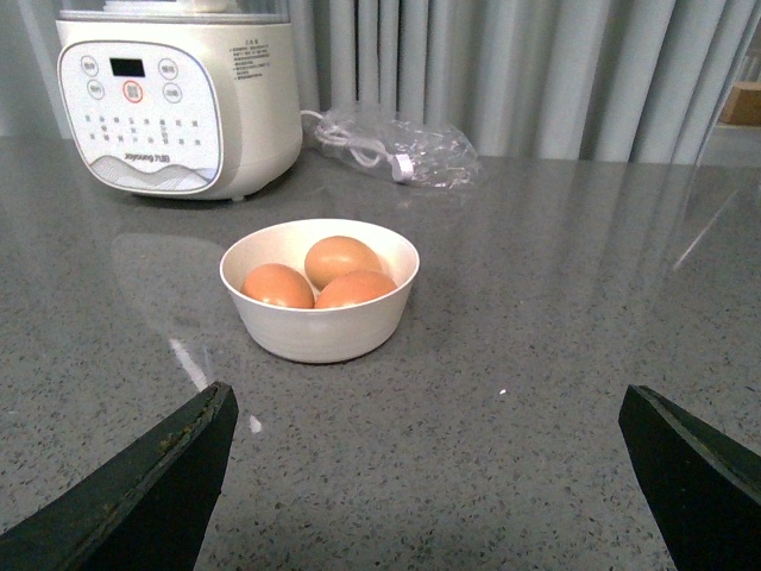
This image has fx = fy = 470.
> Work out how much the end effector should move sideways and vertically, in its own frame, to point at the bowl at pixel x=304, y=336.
left: 4.9 centimetres / down: 7.6 centimetres
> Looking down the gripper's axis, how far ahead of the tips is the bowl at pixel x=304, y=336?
12.9 centimetres
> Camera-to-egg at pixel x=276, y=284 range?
26.7 centimetres
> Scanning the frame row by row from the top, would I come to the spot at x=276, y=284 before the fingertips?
yes
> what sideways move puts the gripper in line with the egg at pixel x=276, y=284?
left: 6.8 centimetres
